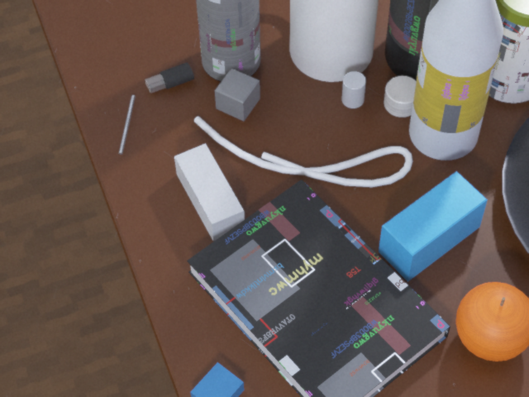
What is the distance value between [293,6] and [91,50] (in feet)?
0.656

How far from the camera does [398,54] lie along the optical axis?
40.70 inches

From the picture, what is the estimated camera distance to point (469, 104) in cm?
94.4

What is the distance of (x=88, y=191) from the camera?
186.2 cm

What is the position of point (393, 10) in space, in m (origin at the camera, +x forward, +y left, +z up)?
(1.006, -0.110, 0.161)

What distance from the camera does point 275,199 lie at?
967mm

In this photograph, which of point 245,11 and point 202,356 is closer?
point 202,356

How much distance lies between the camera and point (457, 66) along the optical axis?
90.2 centimetres

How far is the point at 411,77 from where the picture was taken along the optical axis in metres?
1.046

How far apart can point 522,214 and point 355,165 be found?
0.481 feet

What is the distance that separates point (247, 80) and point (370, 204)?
15.3 centimetres

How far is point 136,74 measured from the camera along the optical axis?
1063mm

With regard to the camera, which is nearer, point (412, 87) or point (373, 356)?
point (373, 356)

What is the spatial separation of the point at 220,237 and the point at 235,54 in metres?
0.172

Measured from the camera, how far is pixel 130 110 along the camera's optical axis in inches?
40.87

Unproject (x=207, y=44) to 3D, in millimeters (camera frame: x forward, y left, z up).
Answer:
(1019, 50, 133)
